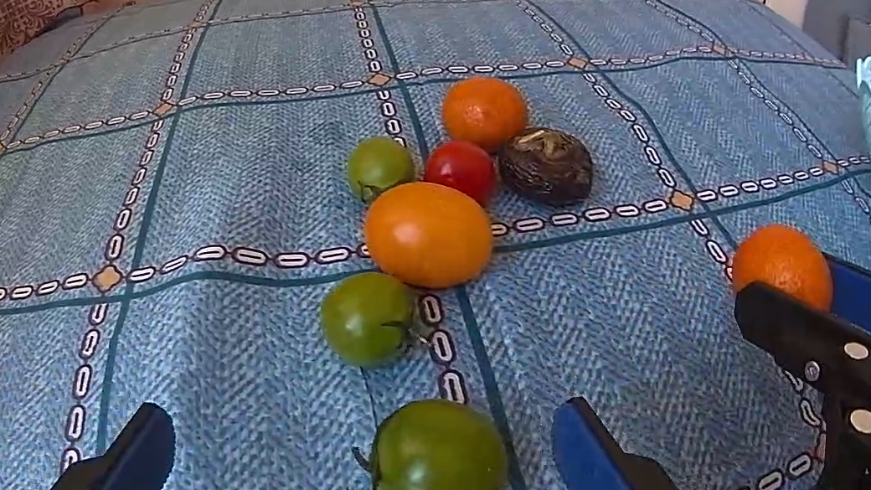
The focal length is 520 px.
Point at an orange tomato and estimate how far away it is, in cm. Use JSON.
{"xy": [430, 238], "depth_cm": 16.6}
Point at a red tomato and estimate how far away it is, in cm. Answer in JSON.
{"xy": [462, 166], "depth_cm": 19.6}
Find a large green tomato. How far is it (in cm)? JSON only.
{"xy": [440, 461], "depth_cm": 11.4}
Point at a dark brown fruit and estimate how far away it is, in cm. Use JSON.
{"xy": [546, 166], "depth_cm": 19.5}
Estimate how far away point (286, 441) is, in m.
0.149
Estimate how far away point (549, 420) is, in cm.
14.4
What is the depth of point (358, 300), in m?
0.152
